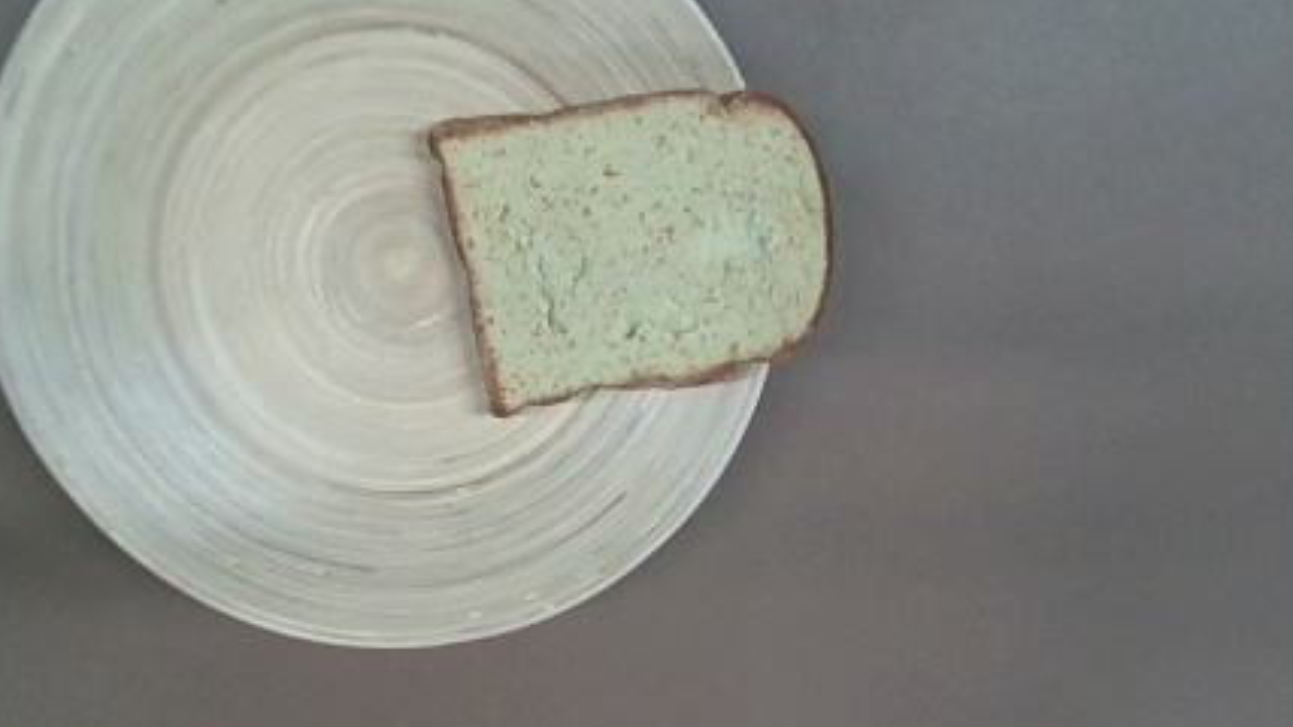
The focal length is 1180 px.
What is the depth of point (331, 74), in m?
0.444
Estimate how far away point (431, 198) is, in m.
0.471
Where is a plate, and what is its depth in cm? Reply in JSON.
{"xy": [243, 268], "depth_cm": 46.3}
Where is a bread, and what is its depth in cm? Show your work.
Position in the image: (640, 246)
Endpoints: (465, 270), (830, 213)
Apparent size = √((830 − 465)² + (270 − 213)²) = 369 px
True size ≈ 14.2 cm
Depth = focal length × true size ÷ apparent size = 1180 × 14.2 ÷ 369 = 45.4 cm
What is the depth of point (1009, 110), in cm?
49.9
